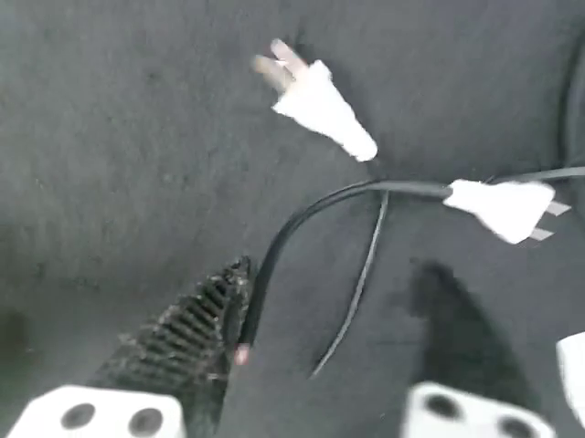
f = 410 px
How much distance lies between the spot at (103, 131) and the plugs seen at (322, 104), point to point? 9.2 cm
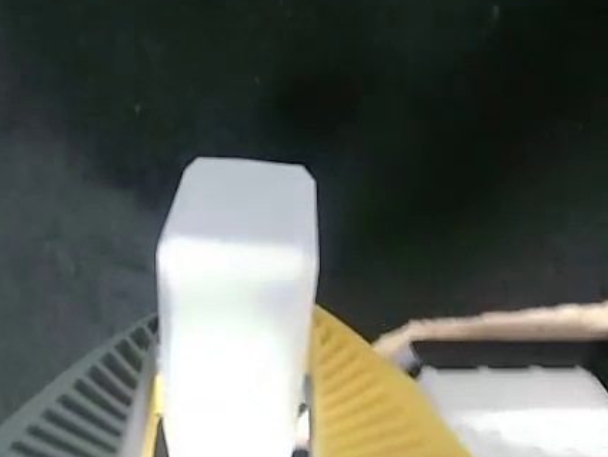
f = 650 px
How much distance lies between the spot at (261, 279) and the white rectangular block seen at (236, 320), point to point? 0.9 cm
